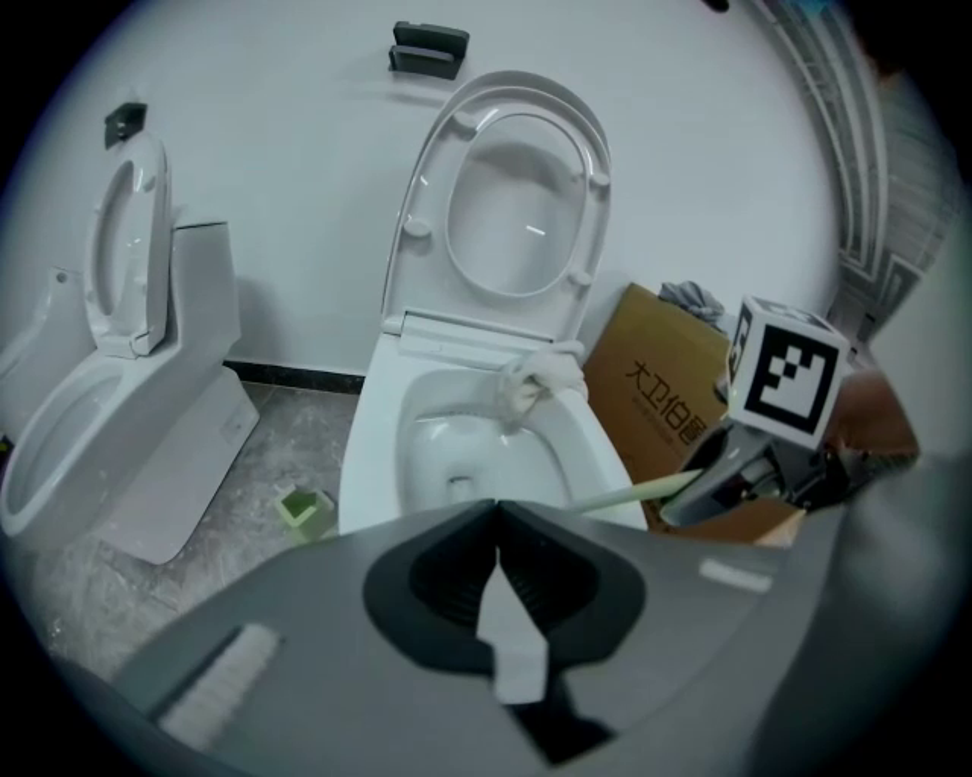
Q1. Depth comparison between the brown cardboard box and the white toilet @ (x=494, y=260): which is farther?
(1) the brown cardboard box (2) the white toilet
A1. 1

